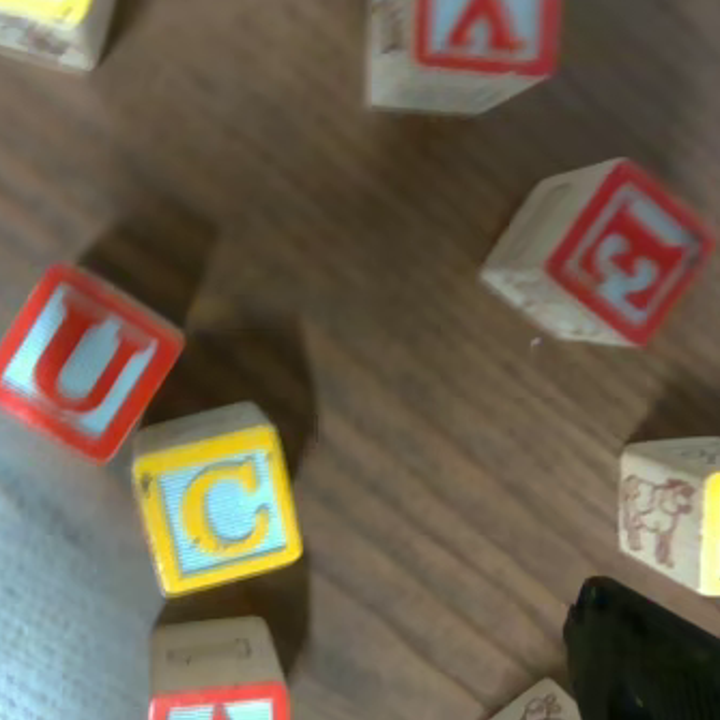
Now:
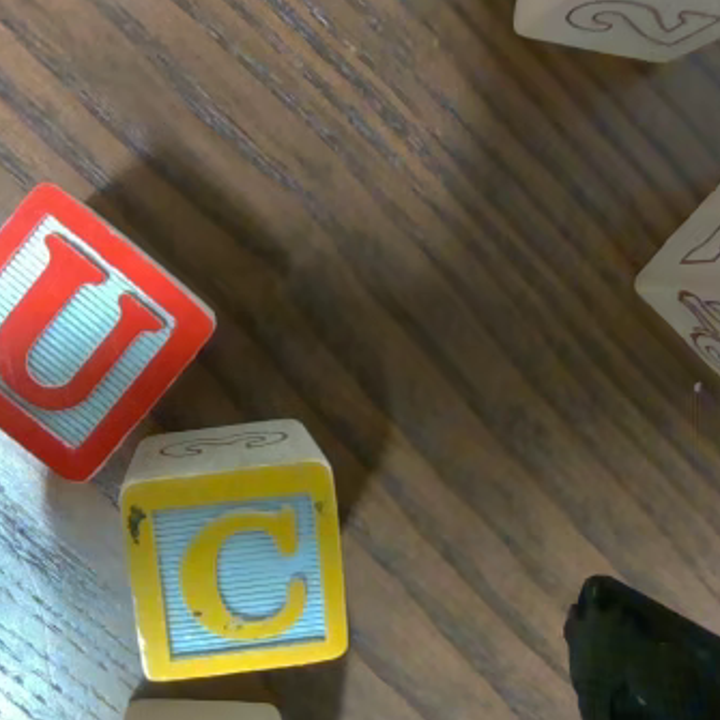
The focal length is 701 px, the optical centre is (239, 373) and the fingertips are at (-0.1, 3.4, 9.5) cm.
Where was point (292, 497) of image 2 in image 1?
[251, 452]
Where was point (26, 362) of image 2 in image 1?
[58, 382]
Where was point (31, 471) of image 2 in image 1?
[59, 465]
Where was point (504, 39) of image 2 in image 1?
[363, 111]
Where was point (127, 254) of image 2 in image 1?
[119, 302]
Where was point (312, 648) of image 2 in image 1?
[278, 555]
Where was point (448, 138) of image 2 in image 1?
[333, 185]
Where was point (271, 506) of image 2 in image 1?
[238, 460]
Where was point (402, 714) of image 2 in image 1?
[356, 612]
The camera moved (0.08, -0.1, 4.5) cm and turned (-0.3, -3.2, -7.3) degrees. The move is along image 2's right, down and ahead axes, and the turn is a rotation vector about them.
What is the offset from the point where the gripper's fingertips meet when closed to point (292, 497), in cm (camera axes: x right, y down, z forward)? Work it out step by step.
In image 1: (251, 452)
Lens distortion: small
With the camera's turn undone = (251, 452) rotated by (0.3, 3.2, 7.3) degrees = (280, 452)
Disparity in y = 452 − 497 = -45 px
Pixels from centre = 452 − 373 = 79 px
Depth = (focal length × move down − pixels from centre × move ahead) / disparity = (701 × (-0.1) − 79 × 4.5) / (-45) = (-70.1 − 355.5) / (-45) = -425.6 / (-45) = 9.5 cm
Right of the camera = (x − centre x) × depth / focal length = (292 − 239) × 9.5 / 701 = 0.7 cm
Down from the camera = (y − centre y) × depth / focal length = (497 − 373) × 9.5 / 701 = 1.7 cm
From the fingertips = (right, down, depth) − fingertips = (0.7, 1.7, 9.5) − (-0.1, 3.4, 9.5) = (0.8, -1.7, 0.0) cm
Between the fingers? maybe
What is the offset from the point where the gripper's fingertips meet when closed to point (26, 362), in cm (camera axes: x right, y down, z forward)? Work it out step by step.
In image 1: (58, 382)
Lens distortion: small
With the camera's turn undone = (58, 382) rotated by (0.3, 3.2, 7.3) degrees = (100, 358)
Disparity in x = 100 − 26 = 74 px
Pixels from centre = 100 − 239 = -139 px
Depth = (focal length × move right − pixels from centre × move ahead) / disparity = (701 × 0.08 − (-139) × 4.5) / 74 = (56.08 − (-625.5)) / 74 = 681.58 / 74 = 9.2 cm
Right of the camera = (x − centre x) × depth / focal length = (26 − 239) × 9.2 / 701 = -2.8 cm
Down from the camera = (y − centre y) × depth / focal length = (362 − 373) × 9.2 / 701 = -0.1 cm
From the fingertips = (right, down, depth) − fingertips = (-2.8, -0.1, 9.2) − (-0.1, 3.4, 9.5) = (-2.7, -3.5, -0.3) cm
Between the fingers? no
